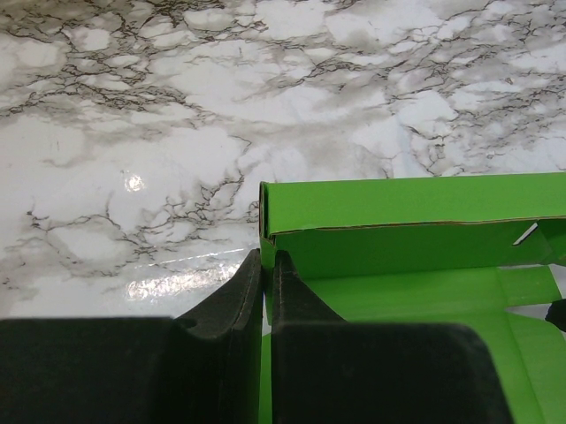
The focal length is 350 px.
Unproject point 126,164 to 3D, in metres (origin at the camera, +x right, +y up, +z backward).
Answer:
(-0.112, 0.037, -0.245)

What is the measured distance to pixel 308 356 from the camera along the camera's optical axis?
3.2 centimetres

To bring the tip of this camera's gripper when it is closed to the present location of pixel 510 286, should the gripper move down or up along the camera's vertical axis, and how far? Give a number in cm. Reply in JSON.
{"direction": "down", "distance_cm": 2.0}

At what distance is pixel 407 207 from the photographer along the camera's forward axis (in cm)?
12.4

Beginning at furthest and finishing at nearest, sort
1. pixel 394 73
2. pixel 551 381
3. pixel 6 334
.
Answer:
pixel 394 73 → pixel 551 381 → pixel 6 334

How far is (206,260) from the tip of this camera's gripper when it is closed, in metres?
0.09

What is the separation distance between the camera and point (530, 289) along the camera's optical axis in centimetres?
18.9

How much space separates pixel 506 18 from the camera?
28.5 cm

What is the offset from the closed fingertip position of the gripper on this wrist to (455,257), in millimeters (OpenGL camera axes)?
(95, -3, -30)

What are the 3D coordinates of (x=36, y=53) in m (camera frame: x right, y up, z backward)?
(-0.195, 0.128, -0.269)

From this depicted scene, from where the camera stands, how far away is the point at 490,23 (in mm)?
284

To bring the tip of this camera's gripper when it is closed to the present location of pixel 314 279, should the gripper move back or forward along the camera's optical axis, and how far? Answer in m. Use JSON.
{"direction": "forward", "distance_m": 0.034}

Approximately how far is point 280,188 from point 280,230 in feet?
0.05

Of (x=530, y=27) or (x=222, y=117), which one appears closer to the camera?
(x=222, y=117)

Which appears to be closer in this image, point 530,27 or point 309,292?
point 309,292

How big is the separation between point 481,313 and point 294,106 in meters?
0.18

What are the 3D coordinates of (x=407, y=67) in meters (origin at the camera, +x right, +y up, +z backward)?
(0.096, 0.117, -0.270)

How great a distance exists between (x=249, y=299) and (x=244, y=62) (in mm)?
228

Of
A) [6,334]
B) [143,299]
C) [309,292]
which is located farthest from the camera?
[143,299]

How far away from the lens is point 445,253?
0.568 ft

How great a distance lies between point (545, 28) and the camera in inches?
11.14

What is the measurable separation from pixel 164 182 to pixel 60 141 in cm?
8.5

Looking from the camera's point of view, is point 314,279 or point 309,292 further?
point 314,279

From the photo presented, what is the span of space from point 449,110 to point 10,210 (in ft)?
1.06

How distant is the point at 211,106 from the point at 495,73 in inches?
8.80

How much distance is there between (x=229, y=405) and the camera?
0.198ft

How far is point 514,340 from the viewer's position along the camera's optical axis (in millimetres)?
178
